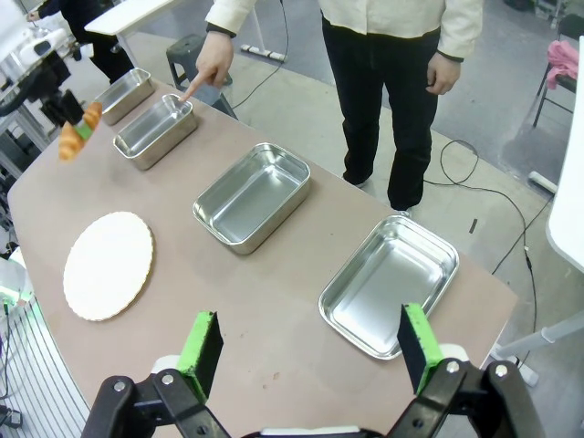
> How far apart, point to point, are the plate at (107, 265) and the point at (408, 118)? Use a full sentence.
The estimated distance from the point at (408, 118) to the plate at (107, 265) is 0.925 m.
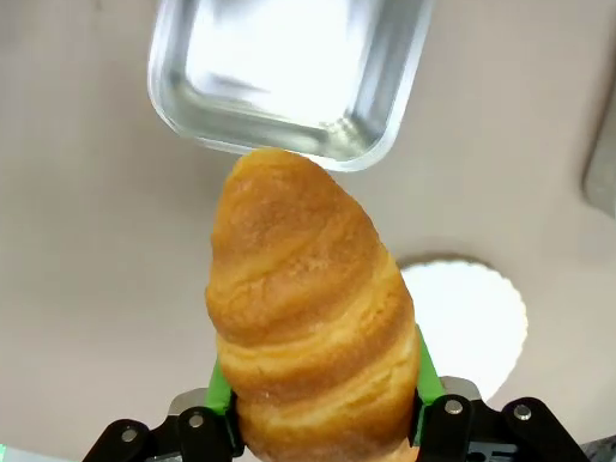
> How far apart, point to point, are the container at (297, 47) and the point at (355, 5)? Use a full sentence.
The estimated distance from the point at (355, 5) to the container at (297, 47) is 0.045 m.
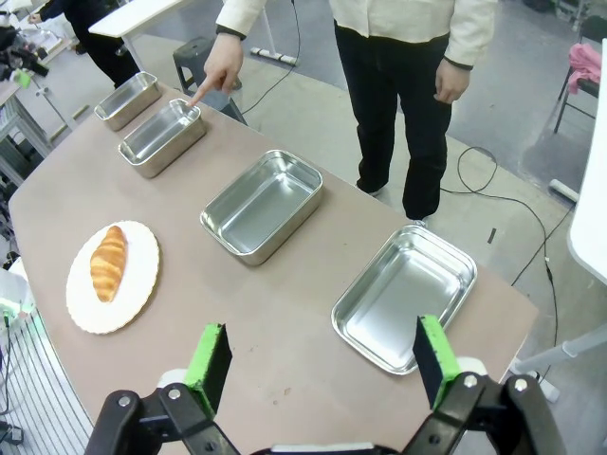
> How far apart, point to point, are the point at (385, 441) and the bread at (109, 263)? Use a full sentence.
The estimated distance from the bread at (109, 263) to the point at (385, 441) is 0.514 m.
